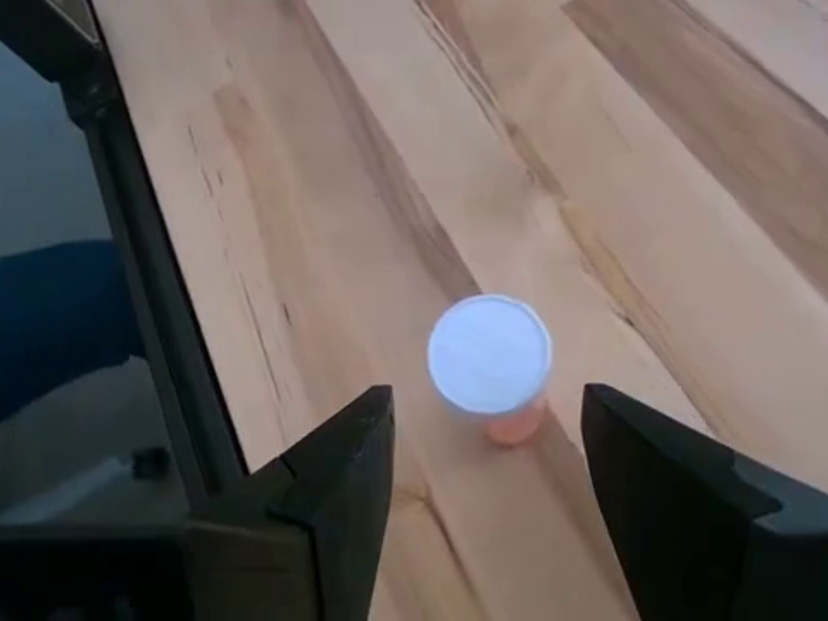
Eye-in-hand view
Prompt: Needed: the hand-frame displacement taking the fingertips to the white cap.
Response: I'd say 0.0 inches left, 0.3 inches up and 0.4 inches forward.

